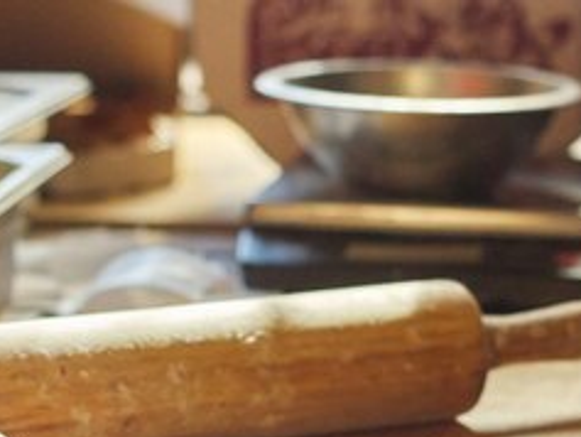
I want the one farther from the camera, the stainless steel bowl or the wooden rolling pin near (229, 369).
Of the stainless steel bowl and the wooden rolling pin near (229, 369), the one sitting further away is the stainless steel bowl.
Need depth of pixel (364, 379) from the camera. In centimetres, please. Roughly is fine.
The distance between the lens and pixel (364, 379) is 161 cm.
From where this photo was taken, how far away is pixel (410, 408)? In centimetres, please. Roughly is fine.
The z-distance from the camera to pixel (410, 408) is 163 cm.
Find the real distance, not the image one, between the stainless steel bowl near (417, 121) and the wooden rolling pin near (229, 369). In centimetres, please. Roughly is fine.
A string stretched from the stainless steel bowl near (417, 121) to the wooden rolling pin near (229, 369) would measure 35 cm.
